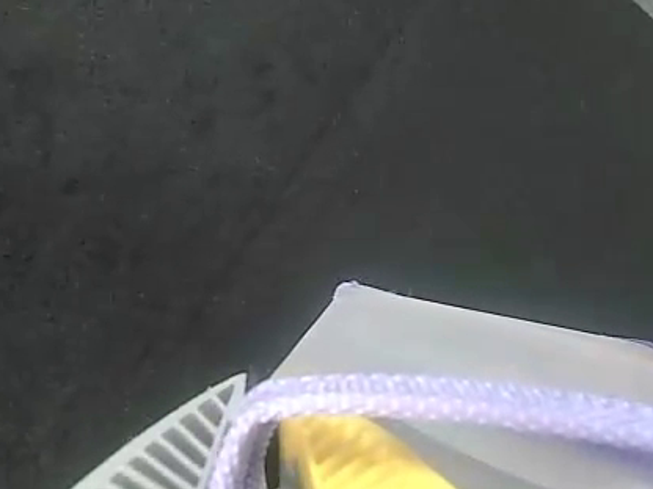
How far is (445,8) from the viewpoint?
1.032ft

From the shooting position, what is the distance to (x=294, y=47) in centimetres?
29.8

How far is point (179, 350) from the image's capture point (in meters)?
0.274

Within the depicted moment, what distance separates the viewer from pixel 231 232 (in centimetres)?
28.4

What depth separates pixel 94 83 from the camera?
0.280 meters

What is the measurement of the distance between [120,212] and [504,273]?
16.1cm

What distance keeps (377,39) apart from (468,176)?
0.070 meters

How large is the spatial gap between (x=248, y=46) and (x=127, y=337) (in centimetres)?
12.6

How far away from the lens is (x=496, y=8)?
31.9cm

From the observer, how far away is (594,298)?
31.3 cm

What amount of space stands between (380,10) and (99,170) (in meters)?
0.134

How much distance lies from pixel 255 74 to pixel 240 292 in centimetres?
8.9

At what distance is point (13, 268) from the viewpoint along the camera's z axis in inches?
10.44

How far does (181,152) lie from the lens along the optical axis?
0.283m

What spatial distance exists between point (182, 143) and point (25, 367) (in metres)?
0.103

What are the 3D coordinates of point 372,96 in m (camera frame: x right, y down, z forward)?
(0.020, -0.062, 0.304)

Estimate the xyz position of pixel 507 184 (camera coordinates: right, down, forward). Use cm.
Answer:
(7.9, -2.6, 31.2)

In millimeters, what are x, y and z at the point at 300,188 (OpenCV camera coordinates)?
(-11, -23, 292)
